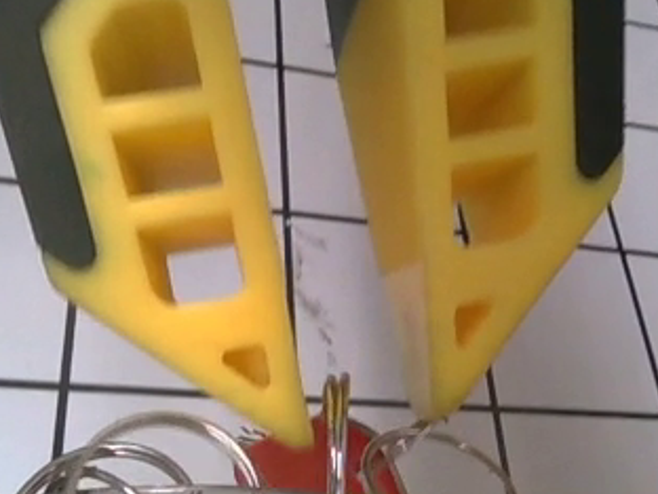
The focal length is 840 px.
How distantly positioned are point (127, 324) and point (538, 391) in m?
0.351

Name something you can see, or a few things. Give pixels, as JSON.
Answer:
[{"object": "keyring", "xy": [332, 408]}]

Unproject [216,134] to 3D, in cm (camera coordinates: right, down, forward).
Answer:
(-1.2, -1.2, 9.1)

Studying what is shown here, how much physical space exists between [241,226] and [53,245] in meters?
0.021

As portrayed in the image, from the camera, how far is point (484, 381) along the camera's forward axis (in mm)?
409

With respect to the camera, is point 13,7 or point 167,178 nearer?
point 13,7

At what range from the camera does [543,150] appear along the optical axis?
0.097 m

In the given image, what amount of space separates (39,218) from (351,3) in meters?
0.057

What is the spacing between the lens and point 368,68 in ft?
0.377

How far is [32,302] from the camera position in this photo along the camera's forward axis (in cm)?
35.9

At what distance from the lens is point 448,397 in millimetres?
103

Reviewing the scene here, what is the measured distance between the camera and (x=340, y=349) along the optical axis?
0.394m

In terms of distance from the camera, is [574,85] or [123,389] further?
[123,389]

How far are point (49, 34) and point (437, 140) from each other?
0.043 metres

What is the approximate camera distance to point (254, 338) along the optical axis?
0.097 m

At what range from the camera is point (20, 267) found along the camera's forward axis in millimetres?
365

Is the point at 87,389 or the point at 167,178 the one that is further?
the point at 87,389

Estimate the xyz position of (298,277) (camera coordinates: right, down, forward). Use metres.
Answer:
(-0.015, 0.015, 0.406)
